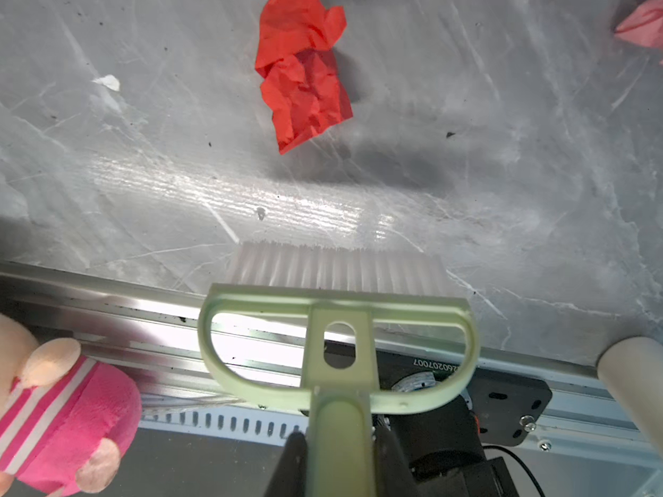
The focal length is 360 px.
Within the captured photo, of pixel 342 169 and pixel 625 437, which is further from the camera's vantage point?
pixel 625 437

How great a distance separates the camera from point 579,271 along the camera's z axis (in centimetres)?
24.3

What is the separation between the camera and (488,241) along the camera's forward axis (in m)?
0.233

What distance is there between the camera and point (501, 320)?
26.3cm

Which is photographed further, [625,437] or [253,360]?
[625,437]

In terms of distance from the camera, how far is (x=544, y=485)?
0.356 m

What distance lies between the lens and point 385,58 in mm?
187

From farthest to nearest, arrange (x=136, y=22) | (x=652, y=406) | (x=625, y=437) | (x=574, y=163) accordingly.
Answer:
(x=625, y=437), (x=652, y=406), (x=574, y=163), (x=136, y=22)

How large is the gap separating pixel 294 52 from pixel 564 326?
10.13 inches

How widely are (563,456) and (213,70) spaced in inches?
16.49

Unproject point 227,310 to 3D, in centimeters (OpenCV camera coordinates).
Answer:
(-3.7, 2.1, 12.9)

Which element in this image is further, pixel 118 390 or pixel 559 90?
pixel 118 390

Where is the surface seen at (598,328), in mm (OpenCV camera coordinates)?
(202, 57, 265)

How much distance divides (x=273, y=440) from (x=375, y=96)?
282mm

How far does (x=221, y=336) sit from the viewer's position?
0.882ft

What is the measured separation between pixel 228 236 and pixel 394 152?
0.116m

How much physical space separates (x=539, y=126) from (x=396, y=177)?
0.085m

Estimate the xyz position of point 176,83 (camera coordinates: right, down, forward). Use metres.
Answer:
(-0.083, -0.083, 0.194)

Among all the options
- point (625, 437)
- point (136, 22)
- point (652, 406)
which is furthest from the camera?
point (625, 437)

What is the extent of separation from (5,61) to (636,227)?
37.9 centimetres

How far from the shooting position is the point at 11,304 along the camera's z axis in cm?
26.1

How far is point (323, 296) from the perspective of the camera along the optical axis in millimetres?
129

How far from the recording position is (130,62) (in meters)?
0.190
